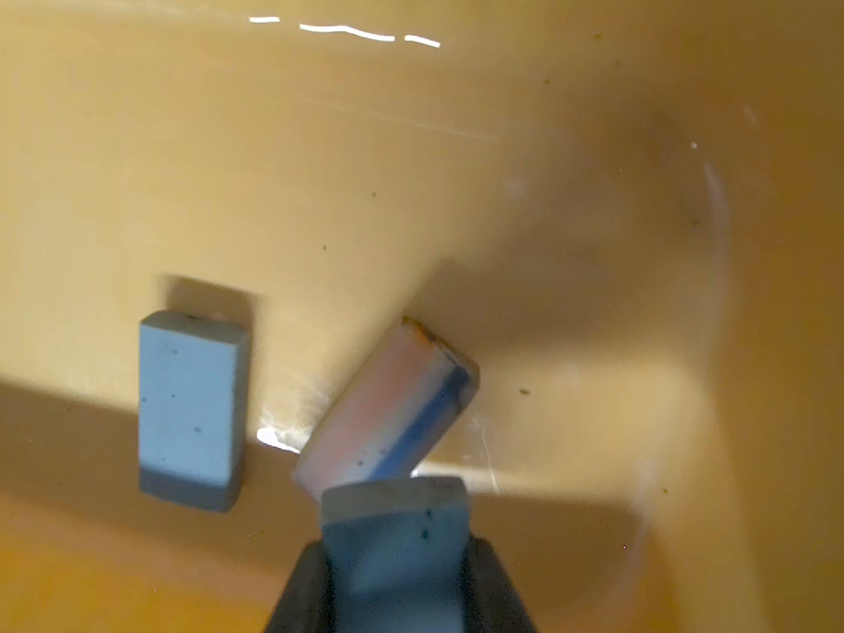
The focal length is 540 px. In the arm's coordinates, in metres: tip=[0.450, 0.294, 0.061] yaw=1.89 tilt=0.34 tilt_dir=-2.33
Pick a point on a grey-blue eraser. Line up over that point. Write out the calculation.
Grey-blue eraser: at (394, 587)
Going straight down, the gripper lands at: (385, 560)
Error right in the picture: about 0.003 m
Error up in the picture: about 0.004 m
Picture right, in the arm's axes = (cos(yaw), sin(yaw)) = (cos(1.89), sin(1.89)) = (-0.314, 0.949)
Picture up, in the arm's axes = (-sin(yaw), cos(yaw)) = (-0.949, -0.314)
Move = error right * picture right + error up * picture up = 0.003 * (-0.314, 0.949) + 0.004 * (-0.949, -0.314) = (-0.005, 0.002) m
Goal = tip + move = (0.450, 0.294) + (-0.005, 0.002) = (0.445, 0.296) m
Length of the move = sqrt((-0.005)^2 + 0.002^2) = 0.005 m
Already lined up (within 0.02 m)? 0.005 < 0.02, so yes
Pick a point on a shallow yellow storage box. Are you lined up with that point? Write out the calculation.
Shallow yellow storage box: at (107, 134)
Going straight down, the gripper lands at: (385, 560)
Error right in the picture: about -0.075 m
Error up in the picture: about 0.070 m
Picture right, in the arm's axes = (cos(yaw), sin(yaw)) = (cos(1.89), sin(1.89)) = (-0.314, 0.949)
Picture up, in the arm's axes = (-sin(yaw), cos(yaw)) = (-0.949, -0.314)
Move = error right * picture right + error up * picture up = -0.075 * (-0.314, 0.949) + 0.070 * (-0.949, -0.314) = (-0.043, -0.093) m
Goal = tip + move = (0.450, 0.294) + (-0.043, -0.093) = (0.407, 0.201) m
Length of the move = sqrt((-0.043)^2 + (-0.093)^2) = 0.102 m
Lined up (within 0.02 m)? 0.102 >= 0.02, so no
